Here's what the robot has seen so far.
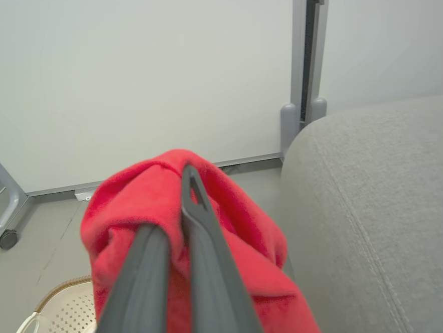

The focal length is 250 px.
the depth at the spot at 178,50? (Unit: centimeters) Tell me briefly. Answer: About 57.0 centimeters.
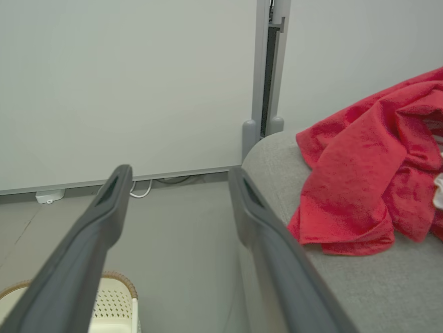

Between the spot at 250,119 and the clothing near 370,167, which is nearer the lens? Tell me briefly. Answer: Going with the clothing near 370,167.
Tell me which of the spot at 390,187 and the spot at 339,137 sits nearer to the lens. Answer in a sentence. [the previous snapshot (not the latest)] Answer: The spot at 390,187 is nearer.
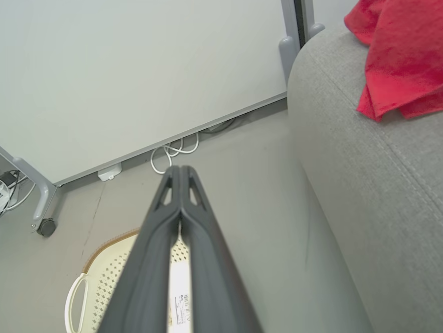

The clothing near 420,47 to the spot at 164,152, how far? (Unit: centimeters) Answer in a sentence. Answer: My estimate is 78.4 centimeters.
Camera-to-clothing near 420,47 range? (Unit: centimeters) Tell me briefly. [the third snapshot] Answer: Close to 21.9 centimeters.
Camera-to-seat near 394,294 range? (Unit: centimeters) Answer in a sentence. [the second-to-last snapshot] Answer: The depth is 22.1 centimeters.
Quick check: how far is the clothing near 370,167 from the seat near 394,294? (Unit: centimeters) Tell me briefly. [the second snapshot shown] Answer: Roughly 10.7 centimeters in a straight line.
